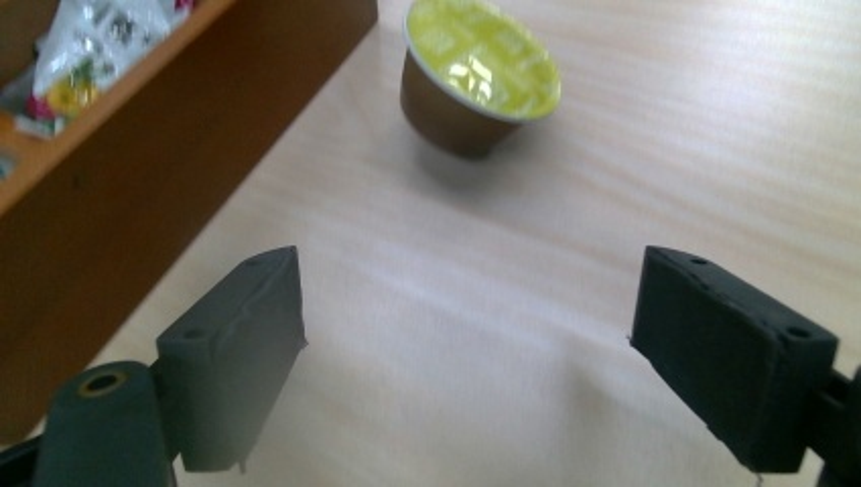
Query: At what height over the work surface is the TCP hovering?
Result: 2.6 cm.
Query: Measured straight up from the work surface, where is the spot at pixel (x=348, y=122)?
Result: 0.0 cm.
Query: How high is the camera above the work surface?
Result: 13.0 cm.
